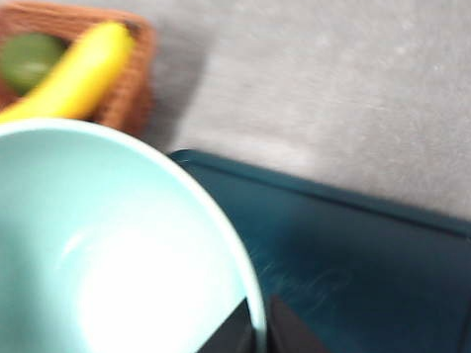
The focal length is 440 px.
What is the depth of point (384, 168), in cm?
33.0
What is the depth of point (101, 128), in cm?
12.8
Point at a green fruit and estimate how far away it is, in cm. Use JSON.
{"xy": [25, 57], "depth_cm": 37.9}
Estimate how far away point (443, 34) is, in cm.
35.7
